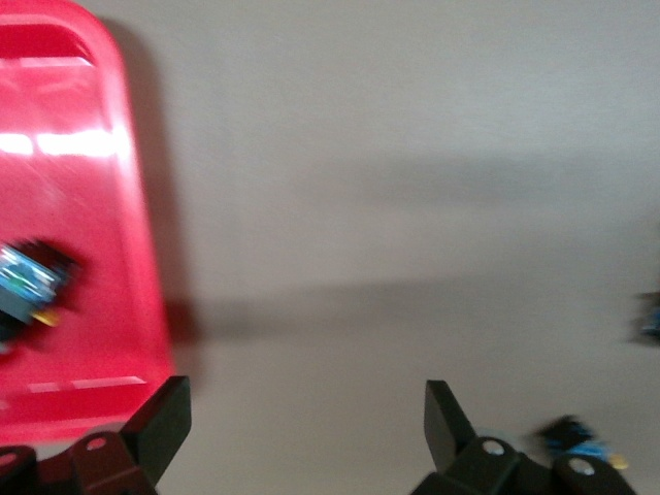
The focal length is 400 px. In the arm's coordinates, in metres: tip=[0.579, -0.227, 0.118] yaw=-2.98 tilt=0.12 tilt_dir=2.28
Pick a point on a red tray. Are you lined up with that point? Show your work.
Red tray: pixel (73, 185)
Going straight down, the gripper lands at: (307, 307)
Error right in the picture: about -0.146 m
Error up in the picture: about 0.090 m
Picture right, in the arm's axes = (cos(yaw), sin(yaw)) = (cos(-2.98), sin(-2.98)) = (-0.987, -0.161)
Picture up, in the arm's axes = (-sin(yaw), cos(yaw)) = (0.161, -0.987)
Move = error right * picture right + error up * picture up = -0.146 * (-0.987, -0.161) + 0.090 * (0.161, -0.987) = (0.159, -0.065) m
New position = tip + move = (0.579, -0.227) + (0.159, -0.065) = (0.738, -0.292) m
Length of the move = sqrt(0.159^2 + (-0.065)^2) = 0.172 m
Lined up (within 0.02 m)? 0.172 >= 0.02, so no
